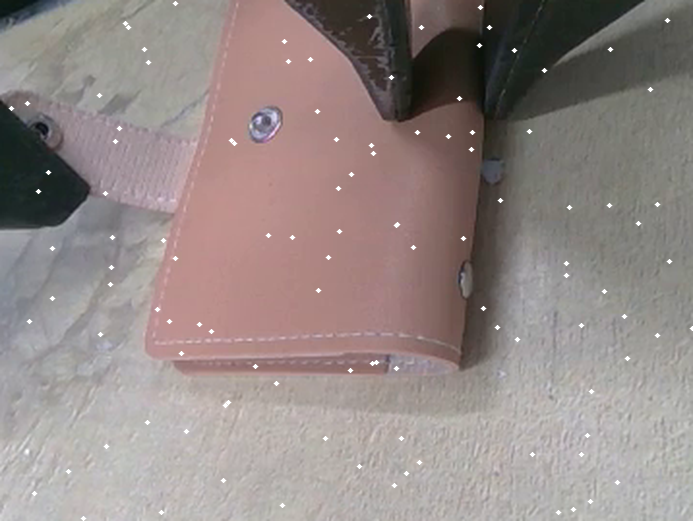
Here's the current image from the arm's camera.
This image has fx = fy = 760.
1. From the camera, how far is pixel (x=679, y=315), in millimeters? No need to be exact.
114 mm
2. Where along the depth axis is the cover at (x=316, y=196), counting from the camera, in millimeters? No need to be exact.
149 mm
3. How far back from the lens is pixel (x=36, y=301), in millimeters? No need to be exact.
223 mm
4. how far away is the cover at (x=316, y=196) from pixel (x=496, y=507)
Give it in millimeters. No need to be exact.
66 mm
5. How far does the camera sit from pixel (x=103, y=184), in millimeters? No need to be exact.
185 mm
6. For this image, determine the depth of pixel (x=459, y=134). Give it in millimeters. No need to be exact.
138 mm
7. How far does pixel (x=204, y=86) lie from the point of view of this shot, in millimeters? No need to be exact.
212 mm
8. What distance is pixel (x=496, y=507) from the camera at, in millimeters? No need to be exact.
122 mm
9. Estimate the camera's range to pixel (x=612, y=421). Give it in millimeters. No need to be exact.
115 mm
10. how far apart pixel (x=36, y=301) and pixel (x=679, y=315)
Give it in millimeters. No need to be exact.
178 mm
